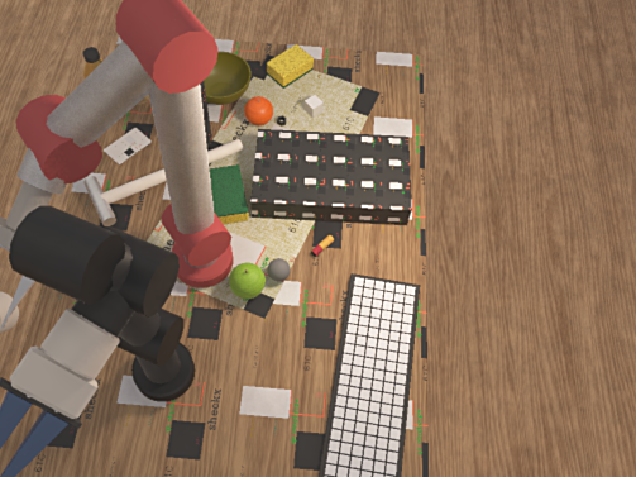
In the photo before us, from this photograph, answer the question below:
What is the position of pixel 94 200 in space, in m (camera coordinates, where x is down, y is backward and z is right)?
(-0.074, -1.281, -0.436)

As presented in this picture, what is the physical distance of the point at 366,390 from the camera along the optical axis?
1.12 meters

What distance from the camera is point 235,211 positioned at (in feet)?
4.16

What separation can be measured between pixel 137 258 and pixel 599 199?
6.785 feet

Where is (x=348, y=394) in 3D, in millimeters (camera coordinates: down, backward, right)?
(263, -1118, 51)

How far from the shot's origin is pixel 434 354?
6.774ft

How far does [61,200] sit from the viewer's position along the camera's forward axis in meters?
2.29

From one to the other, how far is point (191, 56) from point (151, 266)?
24.9 centimetres

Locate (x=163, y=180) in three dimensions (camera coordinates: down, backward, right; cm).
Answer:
(-11.6, -132.3, -31.0)

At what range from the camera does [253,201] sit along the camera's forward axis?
125.6 centimetres

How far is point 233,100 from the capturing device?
4.636 ft

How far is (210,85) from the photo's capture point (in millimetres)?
1471

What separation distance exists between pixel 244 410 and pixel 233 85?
28.73 inches

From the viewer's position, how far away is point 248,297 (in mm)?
1186

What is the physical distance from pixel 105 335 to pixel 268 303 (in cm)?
51.7

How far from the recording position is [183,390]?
1.10m

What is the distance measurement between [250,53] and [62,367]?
3.302 feet

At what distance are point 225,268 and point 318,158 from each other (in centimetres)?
29.2
